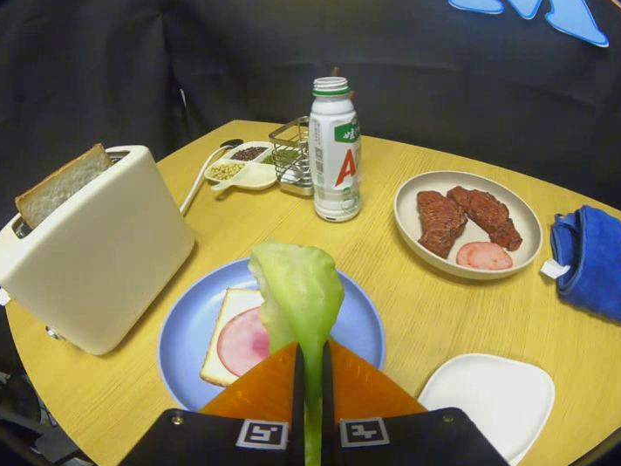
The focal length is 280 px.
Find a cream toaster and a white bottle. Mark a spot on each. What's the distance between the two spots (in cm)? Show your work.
Cream toaster: pixel (102, 253), depth ≈ 21.3 cm
White bottle: pixel (334, 158), depth ≈ 31.7 cm
Offset across the image ≈ 25.7 cm
Depth offset = 31.7 - 21.3 = 10.4 cm
Distance = sqrt(offset across the image^2 + depth offset^2) = sqrt(25.7^2 + 10.4^2) = 27.7 cm
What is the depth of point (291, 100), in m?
0.650
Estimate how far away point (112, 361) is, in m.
0.221
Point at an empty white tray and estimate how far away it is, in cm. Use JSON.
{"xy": [490, 397], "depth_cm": 15.3}
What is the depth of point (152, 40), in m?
0.590
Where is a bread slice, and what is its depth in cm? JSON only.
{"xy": [235, 301], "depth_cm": 22.2}
